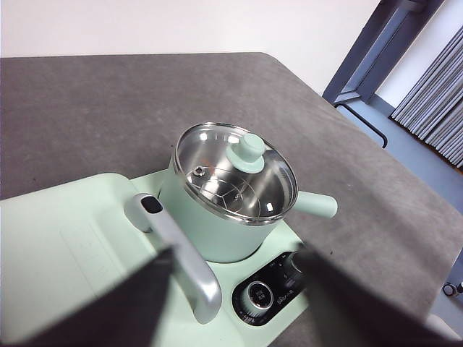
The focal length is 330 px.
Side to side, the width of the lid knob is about 4.3 centimetres.
